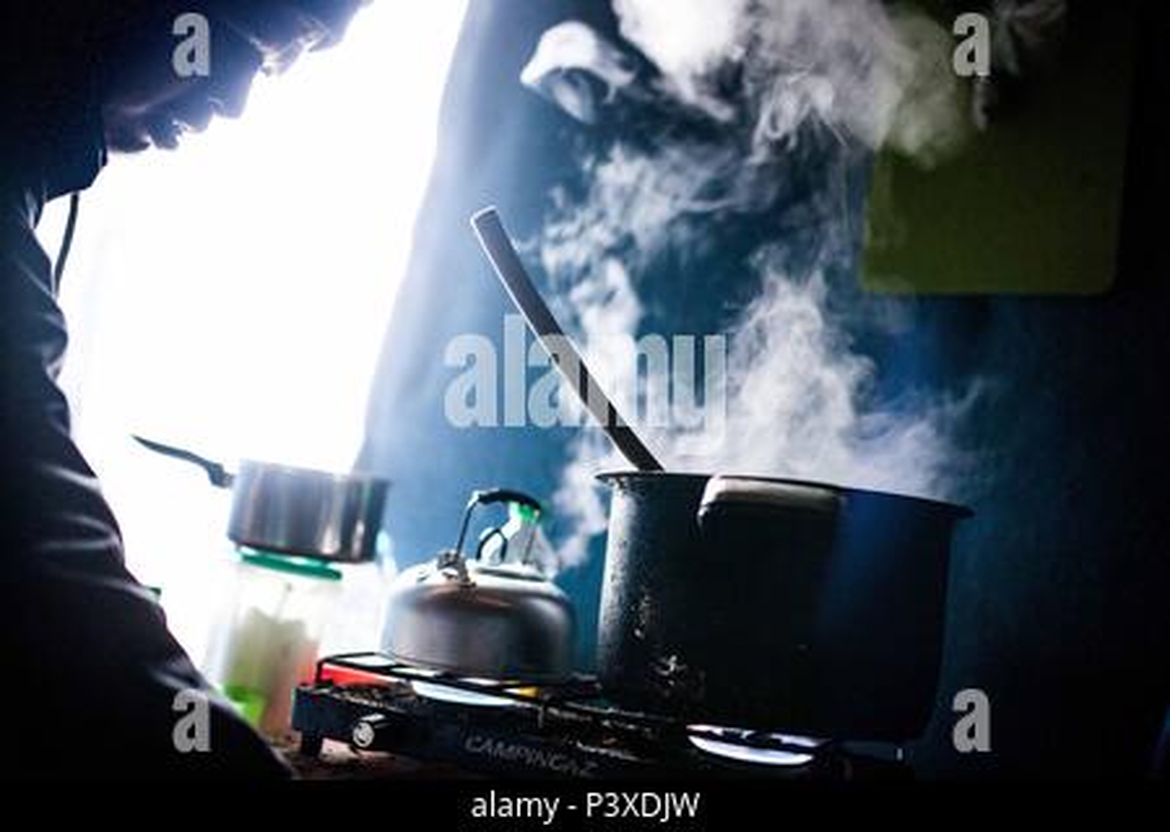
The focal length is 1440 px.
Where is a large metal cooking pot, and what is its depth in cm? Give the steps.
Position in the image: (776, 604)
Edge pixels: (604, 581), (942, 625)
Span in pixels = sqrt((942 - 604)**2 + (625 - 581)**2) = 341 px
Physical span ~ 26.4 cm
Depth = focal length * physical span / span in pixels = 1440 * 26.4 / 341 = 111.5 cm
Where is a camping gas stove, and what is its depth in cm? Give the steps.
Position in the image: (542, 731)
Edge pixels: (297, 700), (906, 773)
Span in pixels = sqrt((906 - 297)**2 + (773 - 700)**2) = 613 px
Physical span ~ 49.9 cm
Depth = focal length * physical span / span in pixels = 1440 * 49.9 / 613 = 117.2 cm
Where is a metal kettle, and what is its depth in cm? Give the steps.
Position in the image: (482, 609)
Edge pixels: (388, 604), (573, 614)
Span in pixels = sqrt((573 - 388)**2 + (614 - 604)**2) = 185 px
Physical span ~ 16.0 cm
Depth = focal length * physical span / span in pixels = 1440 * 16.0 / 185 = 124.5 cm
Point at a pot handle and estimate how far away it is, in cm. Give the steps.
Position in the image: (768, 495)
Edge pixels: (703, 492), (843, 500)
Span in pixels = sqrt((843 - 703)**2 + (500 - 492)**2) = 140 px
Physical span ~ 10.6 cm
Depth = focal length * physical span / span in pixels = 1440 * 10.6 / 140 = 109.0 cm
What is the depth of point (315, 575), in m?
1.407
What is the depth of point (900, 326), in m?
1.420
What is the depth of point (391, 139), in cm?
177.0
